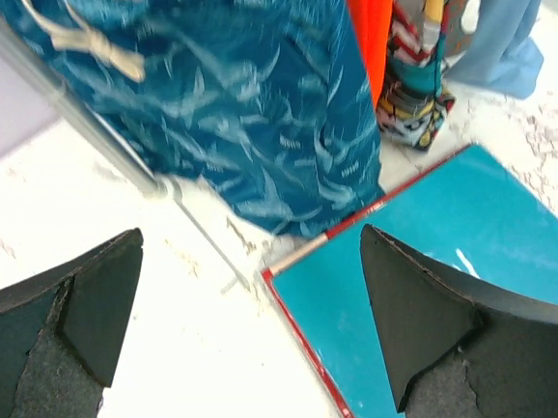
Which way to the white drawstring at (85, 39) from the tool tip, left or right? Answer in a sentence.
Answer:
For the white drawstring at (85, 39), it's left.
Compute the depth of the white drawstring at (85, 39) in camera coordinates. (in mm) Answer in a sentence.
Answer:
I'd estimate 286 mm.
